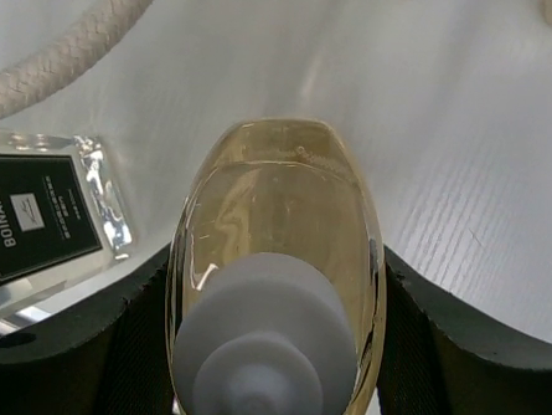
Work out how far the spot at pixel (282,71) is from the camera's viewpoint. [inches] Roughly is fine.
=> 11 inches
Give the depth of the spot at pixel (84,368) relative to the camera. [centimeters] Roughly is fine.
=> 7 centimeters
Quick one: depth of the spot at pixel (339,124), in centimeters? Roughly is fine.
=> 27 centimeters
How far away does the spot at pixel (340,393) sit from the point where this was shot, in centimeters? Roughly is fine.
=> 9 centimeters
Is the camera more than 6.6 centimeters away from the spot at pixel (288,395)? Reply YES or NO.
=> YES
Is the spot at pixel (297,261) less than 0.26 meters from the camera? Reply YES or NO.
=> YES
